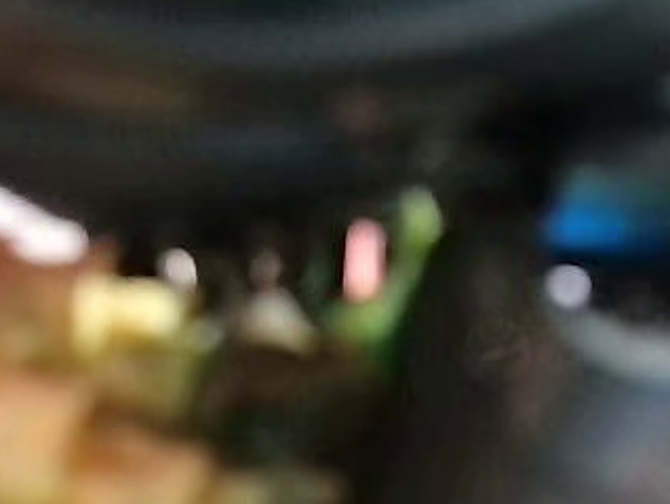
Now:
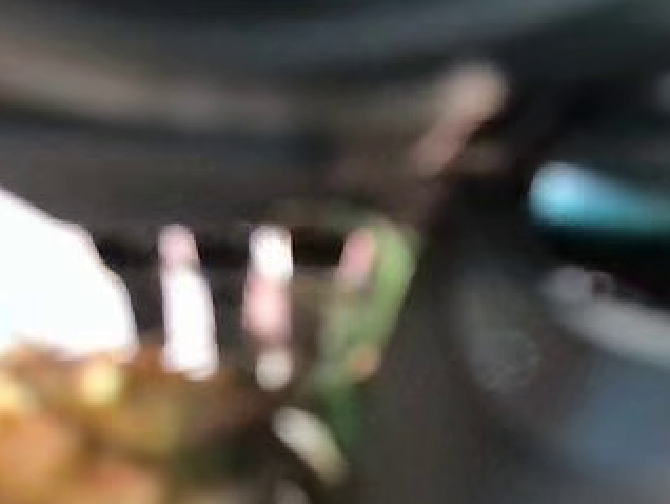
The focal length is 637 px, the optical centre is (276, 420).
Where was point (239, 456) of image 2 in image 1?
moved
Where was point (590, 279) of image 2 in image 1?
on the gripper
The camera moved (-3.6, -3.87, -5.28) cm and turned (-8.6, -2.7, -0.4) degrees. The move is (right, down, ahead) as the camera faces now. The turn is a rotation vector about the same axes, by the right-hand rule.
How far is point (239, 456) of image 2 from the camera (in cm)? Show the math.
Same point in image 1: it moved, so can't triangulate
Depth by eye ≈ 8.6 cm
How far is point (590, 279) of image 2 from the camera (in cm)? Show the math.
Same point in image 1: it moves with the camera, so can't triangulate
Depth by eye ≈ 4.9 cm
